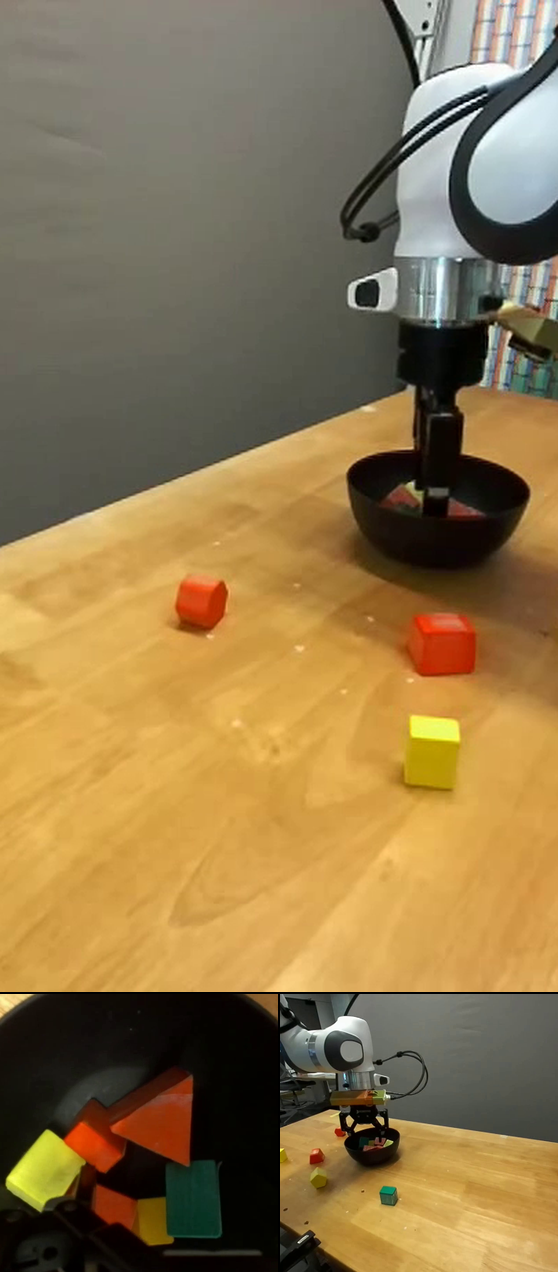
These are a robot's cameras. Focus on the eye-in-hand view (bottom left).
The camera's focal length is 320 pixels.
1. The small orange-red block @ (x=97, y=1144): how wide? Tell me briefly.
Just about 0.029 m.
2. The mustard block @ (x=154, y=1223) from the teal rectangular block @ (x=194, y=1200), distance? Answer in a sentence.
I get 0.034 m.
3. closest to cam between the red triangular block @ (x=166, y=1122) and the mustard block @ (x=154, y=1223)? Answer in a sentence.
The red triangular block is closer.
